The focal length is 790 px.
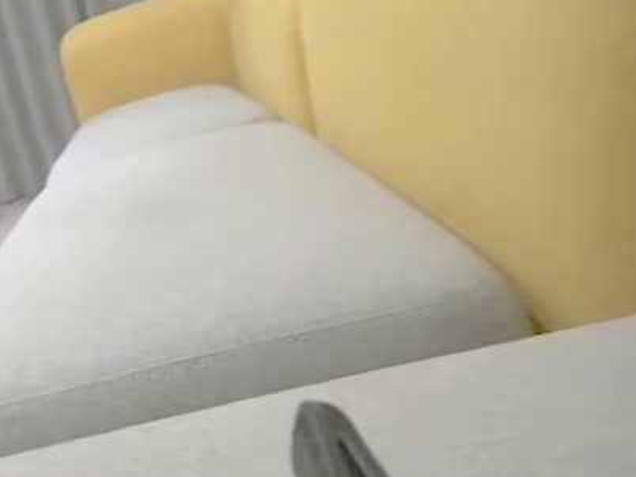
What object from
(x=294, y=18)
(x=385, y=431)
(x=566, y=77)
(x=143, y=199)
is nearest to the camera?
(x=385, y=431)

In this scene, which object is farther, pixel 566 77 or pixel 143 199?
pixel 143 199

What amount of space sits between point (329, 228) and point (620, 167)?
280 mm

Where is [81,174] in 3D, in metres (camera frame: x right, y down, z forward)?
(-0.442, -0.128, 1.471)

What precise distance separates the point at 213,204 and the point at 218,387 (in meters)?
0.391

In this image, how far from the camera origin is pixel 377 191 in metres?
0.958

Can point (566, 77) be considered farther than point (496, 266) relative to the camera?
No

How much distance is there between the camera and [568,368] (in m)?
0.426

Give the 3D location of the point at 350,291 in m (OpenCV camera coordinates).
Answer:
(0.026, 0.045, 0.673)

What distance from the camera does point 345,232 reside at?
31.10 inches

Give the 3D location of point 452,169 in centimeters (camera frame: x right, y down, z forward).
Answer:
(13.2, -6.7, 88.1)

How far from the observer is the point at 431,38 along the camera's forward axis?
89.0 centimetres

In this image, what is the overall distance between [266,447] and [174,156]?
3.413ft

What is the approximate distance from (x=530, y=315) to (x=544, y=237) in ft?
0.255

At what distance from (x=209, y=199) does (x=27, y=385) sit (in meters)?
0.425

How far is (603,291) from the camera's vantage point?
2.131 feet

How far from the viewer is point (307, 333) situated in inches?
25.11

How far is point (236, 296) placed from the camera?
2.220ft

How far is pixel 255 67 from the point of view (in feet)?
7.118

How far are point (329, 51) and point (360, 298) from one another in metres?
0.804

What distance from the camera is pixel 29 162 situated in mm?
3553

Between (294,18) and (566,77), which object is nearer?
(566,77)

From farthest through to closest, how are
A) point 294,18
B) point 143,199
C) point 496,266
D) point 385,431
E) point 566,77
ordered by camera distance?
point 294,18
point 143,199
point 496,266
point 566,77
point 385,431
